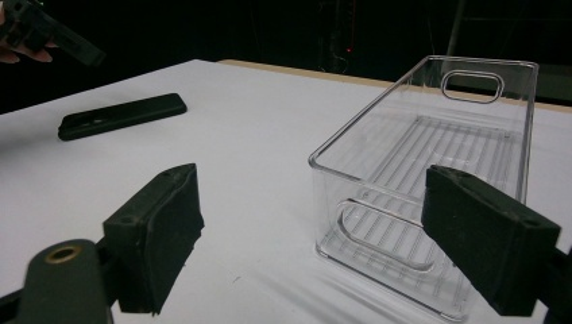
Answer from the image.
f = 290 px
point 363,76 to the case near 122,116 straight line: 193.6 cm
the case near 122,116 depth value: 40.2 cm
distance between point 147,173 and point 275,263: 17.9 cm
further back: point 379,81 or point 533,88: point 379,81
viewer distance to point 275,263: 19.5 cm
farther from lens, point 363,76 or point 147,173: point 363,76
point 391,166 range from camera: 27.7 cm
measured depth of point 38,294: 4.5 cm
